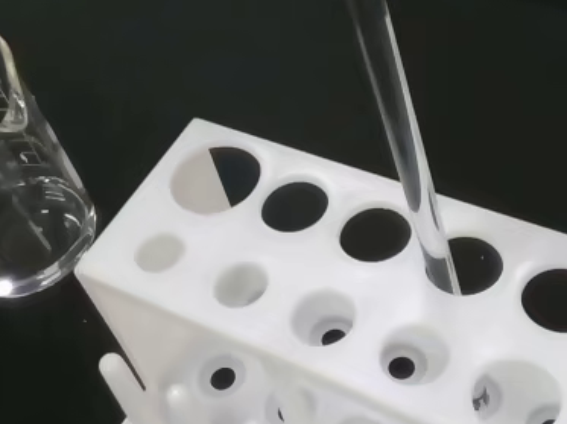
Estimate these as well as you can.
- hey which is further back, point <277, 0> or point <269, 240>
- Point <277, 0>
- For point <189, 73> and point <186, 309>, whose distance to the camera is larger?
- Point <189, 73>
- camera to point <332, 408> longer than camera to point <440, 202>?
- Yes
- So how far away from us is point <228, 330> in this picture?
- 11 inches
